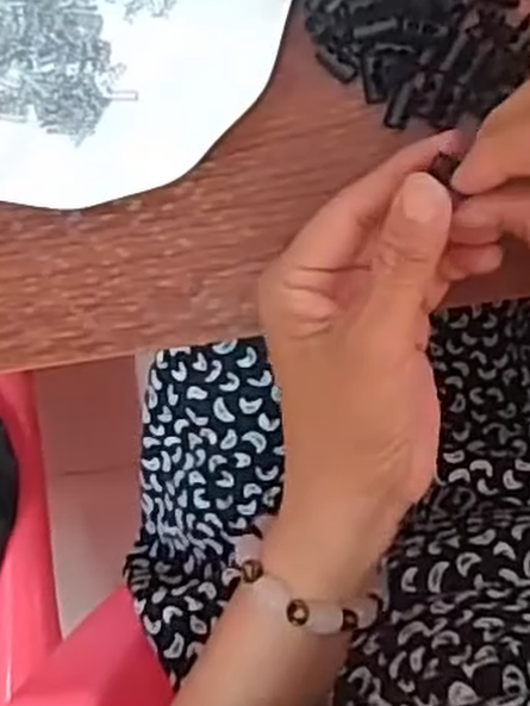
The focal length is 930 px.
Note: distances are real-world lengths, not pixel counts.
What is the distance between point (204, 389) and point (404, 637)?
0.156 meters

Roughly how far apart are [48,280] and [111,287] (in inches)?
1.15

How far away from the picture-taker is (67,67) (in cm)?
39.0

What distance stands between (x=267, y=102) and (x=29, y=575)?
1.332ft

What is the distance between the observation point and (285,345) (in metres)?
0.329

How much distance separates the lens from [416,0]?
360 mm

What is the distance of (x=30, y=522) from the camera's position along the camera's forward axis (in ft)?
2.187

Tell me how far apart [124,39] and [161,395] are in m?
0.194

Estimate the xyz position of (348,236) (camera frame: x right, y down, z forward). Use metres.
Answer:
(0.029, -0.042, 0.323)

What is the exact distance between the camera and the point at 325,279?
326 mm

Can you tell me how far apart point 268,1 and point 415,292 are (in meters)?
0.144

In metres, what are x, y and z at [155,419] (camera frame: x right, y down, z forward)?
(-0.058, 0.034, 0.512)

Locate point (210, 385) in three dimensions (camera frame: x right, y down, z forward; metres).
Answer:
(-0.028, 0.015, 0.487)

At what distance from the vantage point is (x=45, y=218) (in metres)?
0.409

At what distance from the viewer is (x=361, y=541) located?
332mm

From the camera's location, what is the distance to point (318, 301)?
326 mm

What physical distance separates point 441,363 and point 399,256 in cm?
29.6

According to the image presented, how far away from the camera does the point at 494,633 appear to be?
0.385 meters
